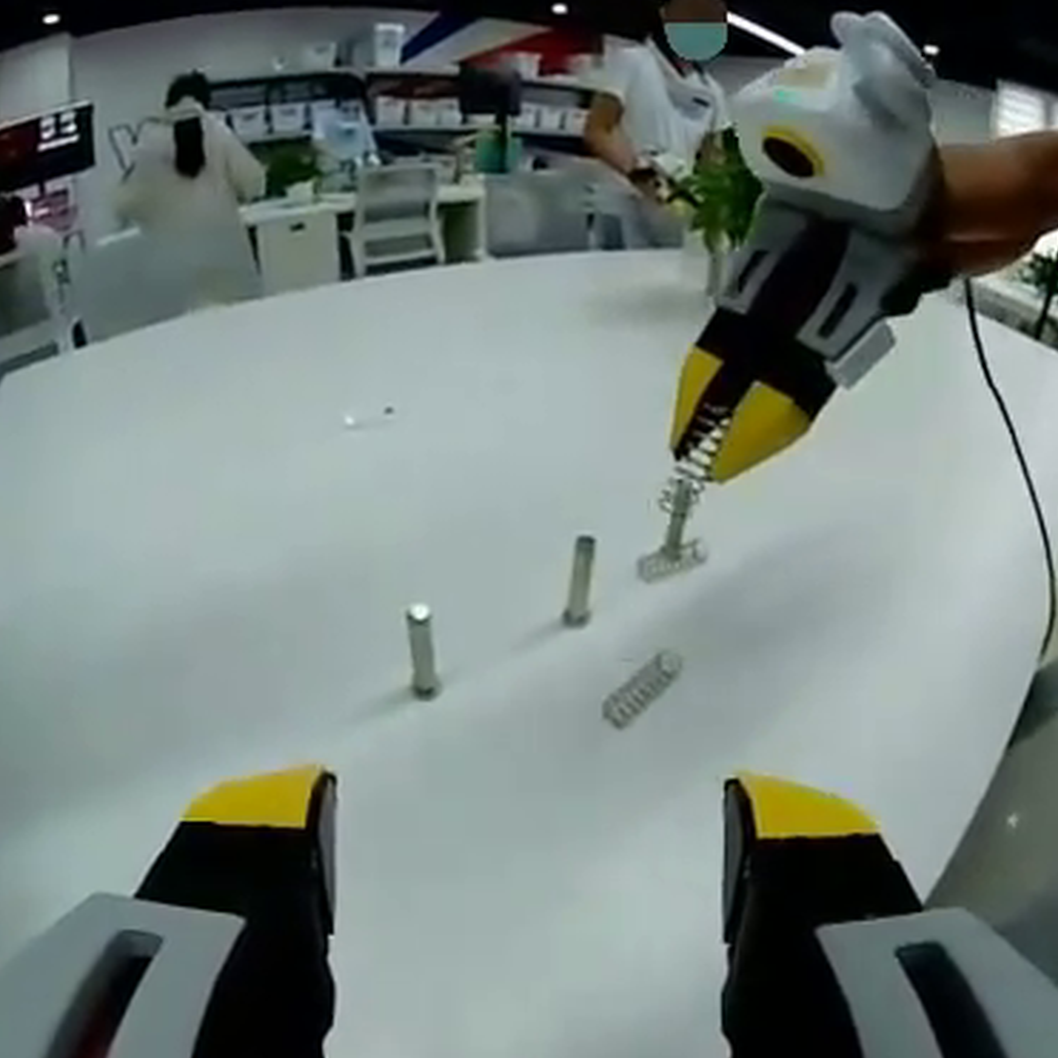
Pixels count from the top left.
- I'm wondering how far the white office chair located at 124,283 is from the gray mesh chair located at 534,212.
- Around 102.8 in
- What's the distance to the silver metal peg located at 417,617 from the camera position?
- Around 10.8 in
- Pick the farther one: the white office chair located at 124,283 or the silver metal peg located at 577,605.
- The white office chair
